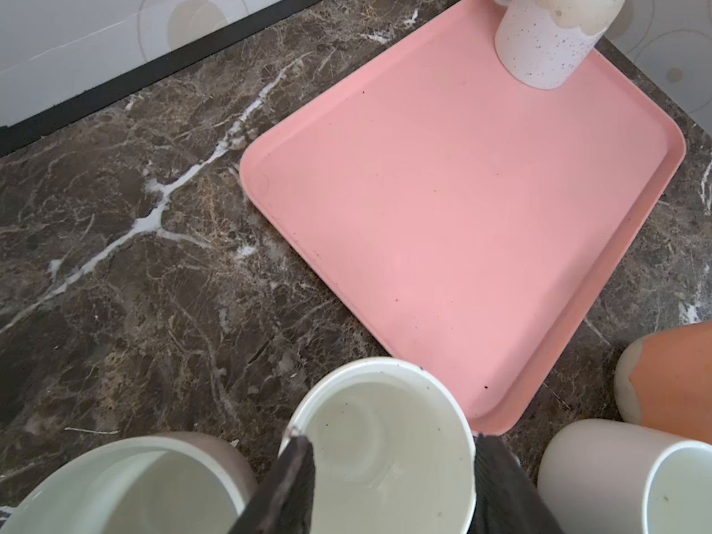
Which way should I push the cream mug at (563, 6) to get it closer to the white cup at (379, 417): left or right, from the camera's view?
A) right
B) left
B

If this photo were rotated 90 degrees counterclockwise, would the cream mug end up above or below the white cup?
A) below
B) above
B

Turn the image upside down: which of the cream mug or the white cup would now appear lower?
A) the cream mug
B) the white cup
A

